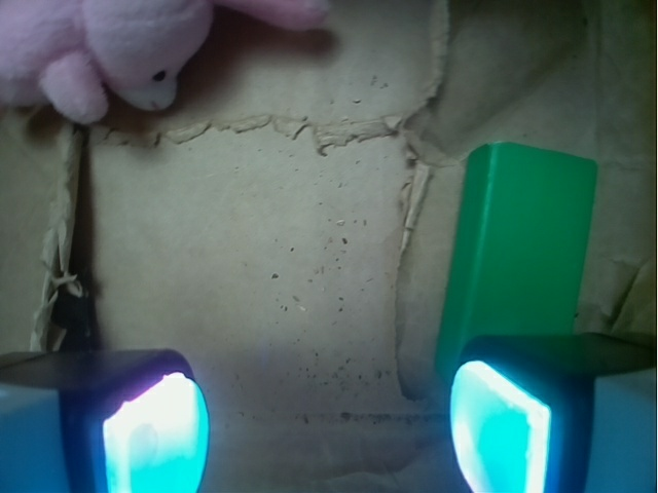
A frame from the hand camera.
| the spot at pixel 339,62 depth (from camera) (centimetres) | 10.9 |
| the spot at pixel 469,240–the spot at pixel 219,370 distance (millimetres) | 89 |
